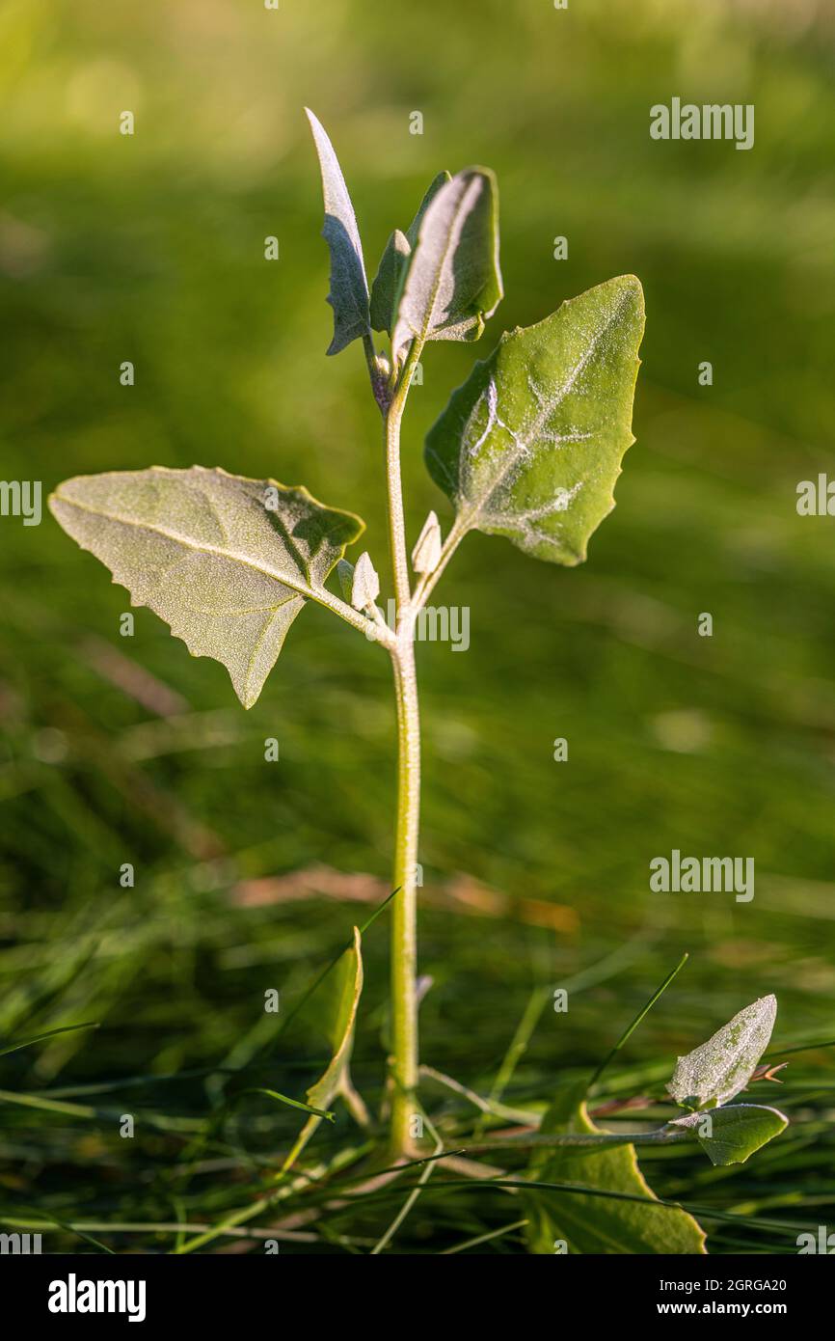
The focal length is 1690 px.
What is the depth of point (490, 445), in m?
0.250
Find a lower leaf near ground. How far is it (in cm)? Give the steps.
Location: (598, 1210)
Edges: (538, 1152), (697, 1252)
Size in the image = √((697 - 538)² + (1252 - 1152)²) = 188 px
Physical size ≈ 2.9 cm
Distance = focal length × physical size / size in the image = 1690 × 2.9 / 188 = 26.1 cm
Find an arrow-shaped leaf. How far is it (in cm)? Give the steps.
Location: (210, 554)
Edges: (55, 492), (332, 600)
Size in the image = √((332 - 55)² + (600 - 492)²) = 297 px
Physical size ≈ 4.2 cm
Distance = focal length × physical size / size in the image = 1690 × 4.2 / 297 = 23.9 cm
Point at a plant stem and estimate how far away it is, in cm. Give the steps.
Location: (406, 790)
Edges: (406, 1152), (413, 341)
Size in the image = √((413 - 406)² + (1152 - 341)²) = 811 px
Physical size ≈ 12.2 cm
Distance = focal length × physical size / size in the image = 1690 × 12.2 / 811 = 25.4 cm
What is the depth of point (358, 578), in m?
0.242
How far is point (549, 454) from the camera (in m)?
0.249
